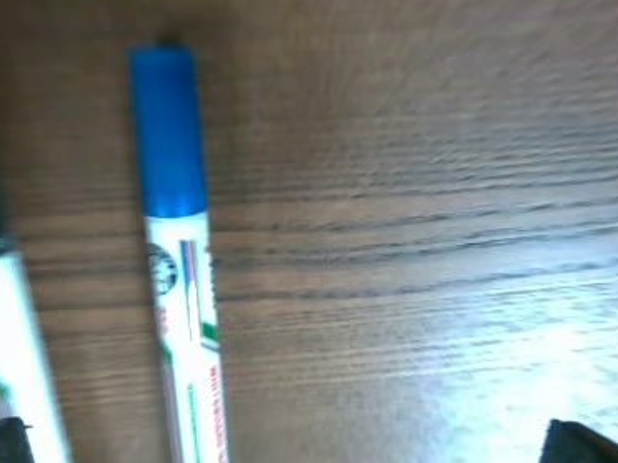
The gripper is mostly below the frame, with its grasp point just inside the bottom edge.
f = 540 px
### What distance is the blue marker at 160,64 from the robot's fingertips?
around 8.7 cm

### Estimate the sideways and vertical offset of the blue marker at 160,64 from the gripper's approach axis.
3.0 cm to the left; 5.8 cm up

